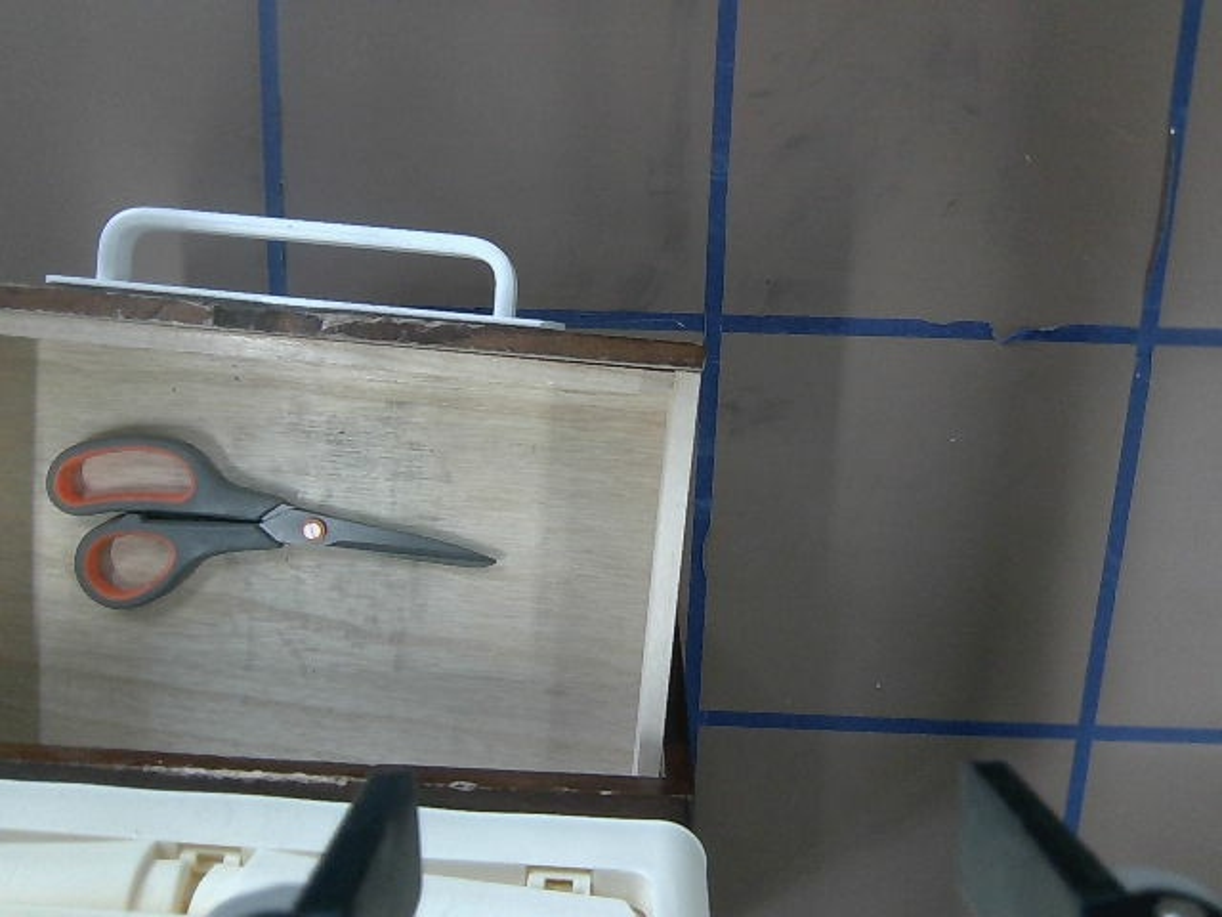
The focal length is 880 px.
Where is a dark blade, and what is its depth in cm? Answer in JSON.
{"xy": [294, 526], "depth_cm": 38.2}
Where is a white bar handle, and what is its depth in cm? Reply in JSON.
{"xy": [128, 224], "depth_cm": 34.6}
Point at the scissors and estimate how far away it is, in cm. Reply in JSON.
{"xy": [184, 516], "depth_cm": 38.1}
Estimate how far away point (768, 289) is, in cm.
48.5
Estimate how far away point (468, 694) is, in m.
0.401
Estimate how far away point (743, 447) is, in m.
0.504
